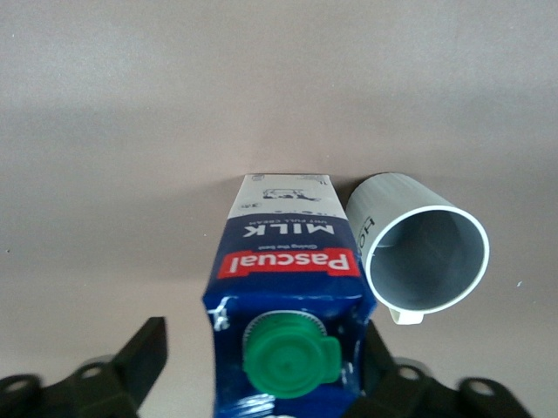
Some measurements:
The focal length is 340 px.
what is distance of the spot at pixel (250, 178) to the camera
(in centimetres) 29.3
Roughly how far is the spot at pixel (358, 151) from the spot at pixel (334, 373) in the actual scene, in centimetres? 21.1
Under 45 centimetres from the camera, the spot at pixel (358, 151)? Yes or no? Yes
